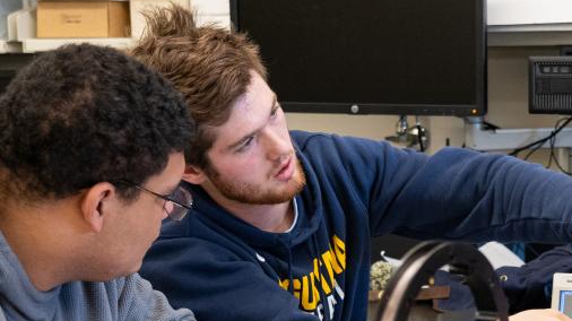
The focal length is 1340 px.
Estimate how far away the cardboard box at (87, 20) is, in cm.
326.0
